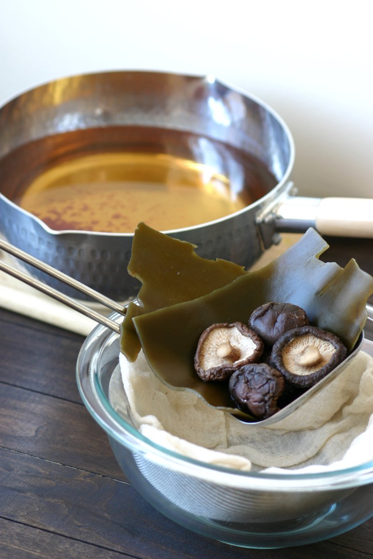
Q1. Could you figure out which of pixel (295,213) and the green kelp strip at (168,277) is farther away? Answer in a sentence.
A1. Of the two, pixel (295,213) and the green kelp strip at (168,277), the farther is pixel (295,213).

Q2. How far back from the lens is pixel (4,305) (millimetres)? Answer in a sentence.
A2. Looking through the camera, pixel (4,305) is about 772 mm away.

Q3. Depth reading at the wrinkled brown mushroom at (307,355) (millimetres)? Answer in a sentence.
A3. The camera is separated from the wrinkled brown mushroom at (307,355) by 529 mm.

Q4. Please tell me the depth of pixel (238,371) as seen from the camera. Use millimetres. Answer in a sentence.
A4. From the lens, pixel (238,371) is about 537 mm away.

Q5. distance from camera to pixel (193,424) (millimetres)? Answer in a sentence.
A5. Looking through the camera, pixel (193,424) is about 579 mm away.

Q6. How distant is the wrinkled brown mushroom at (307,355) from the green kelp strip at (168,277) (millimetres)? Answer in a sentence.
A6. The green kelp strip at (168,277) and the wrinkled brown mushroom at (307,355) are 109 mm apart.

